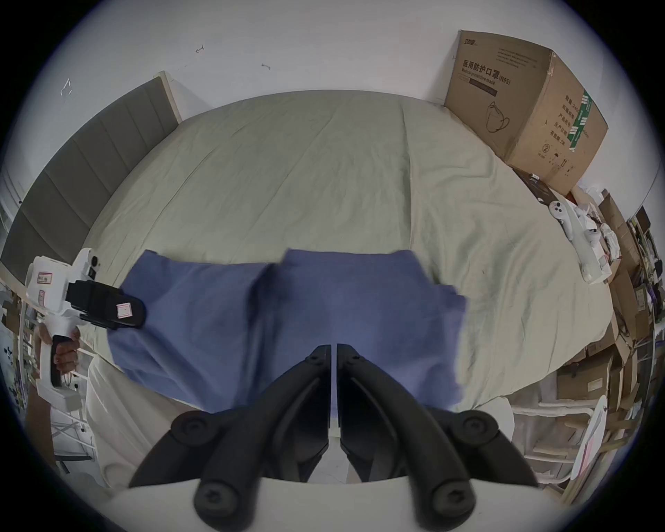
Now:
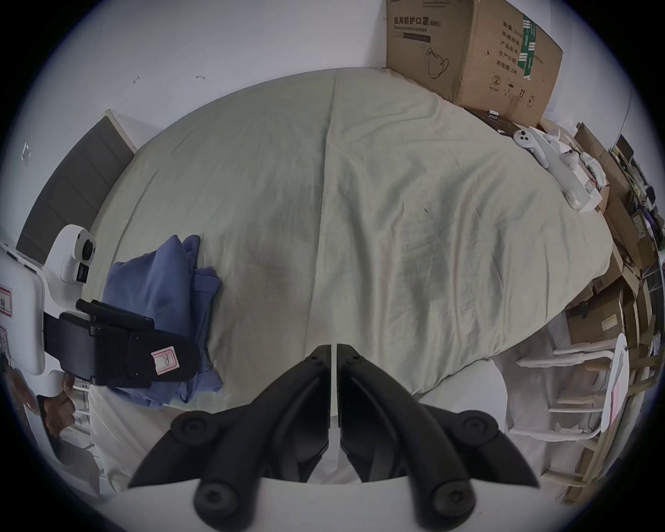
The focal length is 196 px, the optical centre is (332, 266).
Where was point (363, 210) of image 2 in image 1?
[441, 263]
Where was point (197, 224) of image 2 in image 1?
[272, 229]
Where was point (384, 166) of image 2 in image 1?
[455, 223]
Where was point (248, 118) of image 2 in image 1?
[320, 128]
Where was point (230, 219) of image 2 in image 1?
[314, 237]
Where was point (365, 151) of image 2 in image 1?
[440, 203]
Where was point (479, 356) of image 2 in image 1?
[500, 394]
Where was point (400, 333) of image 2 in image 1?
[457, 370]
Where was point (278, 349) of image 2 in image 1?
hidden
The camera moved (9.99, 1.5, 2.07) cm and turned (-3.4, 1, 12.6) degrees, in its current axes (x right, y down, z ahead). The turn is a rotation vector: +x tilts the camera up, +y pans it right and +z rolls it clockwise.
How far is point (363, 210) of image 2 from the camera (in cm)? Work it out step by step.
Match in image 1: (441, 263)
Lens distortion: too large to triangulate
Estimated depth ≈ 21.8 cm
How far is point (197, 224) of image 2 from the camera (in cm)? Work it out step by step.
Match in image 1: (272, 229)
Lens distortion: too large to triangulate
Estimated depth ≈ 24.4 cm
